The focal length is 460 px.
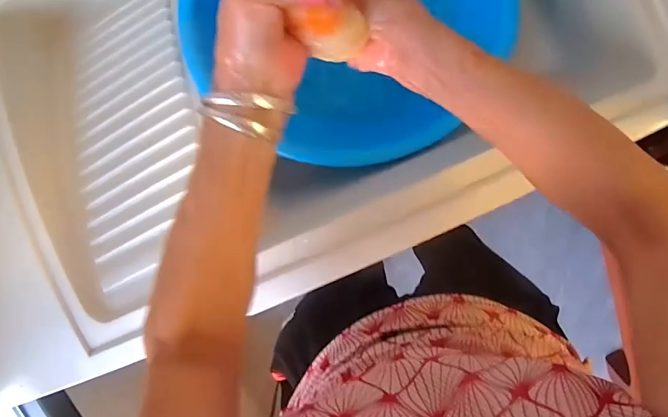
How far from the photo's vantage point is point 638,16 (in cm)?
37.0

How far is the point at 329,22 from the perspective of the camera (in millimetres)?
277

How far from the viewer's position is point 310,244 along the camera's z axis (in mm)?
421

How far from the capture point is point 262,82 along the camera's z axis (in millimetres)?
271

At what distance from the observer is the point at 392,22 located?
298 millimetres

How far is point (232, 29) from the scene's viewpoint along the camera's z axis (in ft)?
0.839

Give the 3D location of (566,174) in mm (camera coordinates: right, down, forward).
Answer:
(144, -21, 255)

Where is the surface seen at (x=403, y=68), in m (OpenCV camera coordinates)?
(0.048, -0.100, 0.311)

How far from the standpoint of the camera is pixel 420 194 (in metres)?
0.411

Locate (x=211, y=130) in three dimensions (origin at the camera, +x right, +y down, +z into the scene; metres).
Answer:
(-0.079, -0.049, 0.280)

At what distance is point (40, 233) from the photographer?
433 millimetres

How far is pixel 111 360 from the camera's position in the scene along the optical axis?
44.7 cm

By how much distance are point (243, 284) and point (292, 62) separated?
150mm
